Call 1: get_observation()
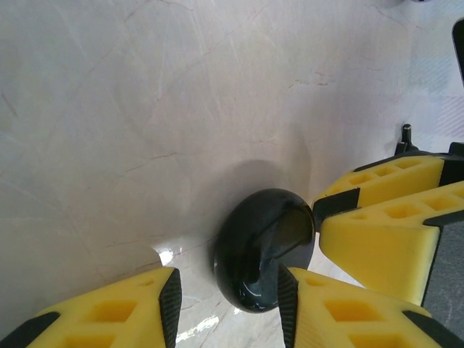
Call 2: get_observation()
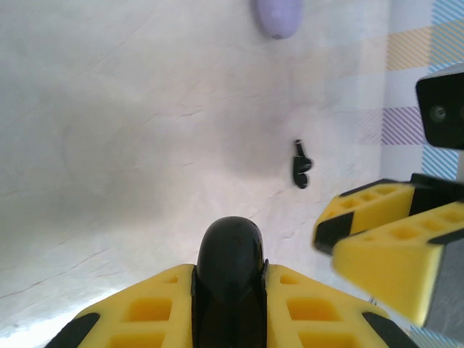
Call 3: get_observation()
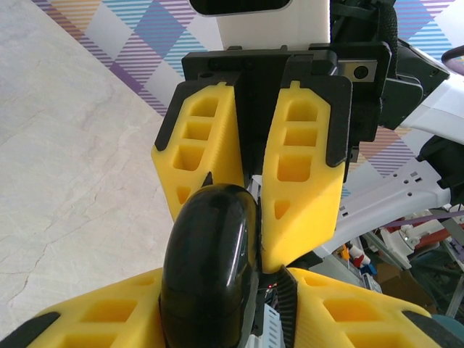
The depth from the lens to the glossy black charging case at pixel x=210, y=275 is 2.3in.
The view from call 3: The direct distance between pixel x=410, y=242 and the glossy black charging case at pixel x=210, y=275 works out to 59.3in.
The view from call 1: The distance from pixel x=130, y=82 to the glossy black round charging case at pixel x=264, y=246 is 2.6in.
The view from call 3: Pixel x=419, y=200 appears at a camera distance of 14.7in.
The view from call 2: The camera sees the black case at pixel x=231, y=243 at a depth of 3.2in.
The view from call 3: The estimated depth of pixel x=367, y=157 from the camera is 27.8in.
